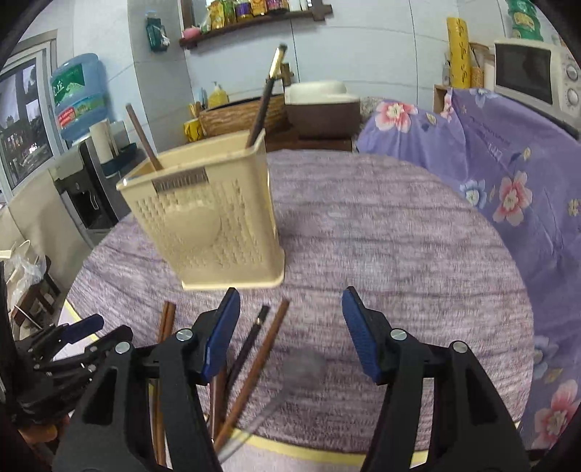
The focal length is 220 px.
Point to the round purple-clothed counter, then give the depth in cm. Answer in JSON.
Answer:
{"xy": [399, 236], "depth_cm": 27.7}

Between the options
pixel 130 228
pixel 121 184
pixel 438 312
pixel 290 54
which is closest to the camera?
pixel 121 184

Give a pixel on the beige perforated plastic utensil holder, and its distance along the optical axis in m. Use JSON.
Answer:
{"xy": [214, 225], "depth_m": 0.189}

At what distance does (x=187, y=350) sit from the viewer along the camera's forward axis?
0.225ft

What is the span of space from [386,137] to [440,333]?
0.581m

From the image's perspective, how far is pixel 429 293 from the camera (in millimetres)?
203

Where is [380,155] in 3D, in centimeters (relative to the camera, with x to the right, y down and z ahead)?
(21.0, -18.7, 47.8)

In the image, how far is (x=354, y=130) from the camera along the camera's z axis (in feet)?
2.053

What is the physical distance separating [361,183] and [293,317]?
28.4 centimetres

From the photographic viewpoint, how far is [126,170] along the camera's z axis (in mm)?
762

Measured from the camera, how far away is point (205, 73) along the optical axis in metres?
0.902

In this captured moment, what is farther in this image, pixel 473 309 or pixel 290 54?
pixel 290 54

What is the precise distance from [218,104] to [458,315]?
1211mm

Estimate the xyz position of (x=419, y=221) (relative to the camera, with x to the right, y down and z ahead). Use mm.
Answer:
(190, -19, 294)

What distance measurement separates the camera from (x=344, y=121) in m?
0.590

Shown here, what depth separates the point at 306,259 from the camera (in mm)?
273

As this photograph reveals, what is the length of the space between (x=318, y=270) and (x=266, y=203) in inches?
4.34

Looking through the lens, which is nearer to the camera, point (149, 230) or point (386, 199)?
point (149, 230)

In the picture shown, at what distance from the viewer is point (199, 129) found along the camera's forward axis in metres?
0.975
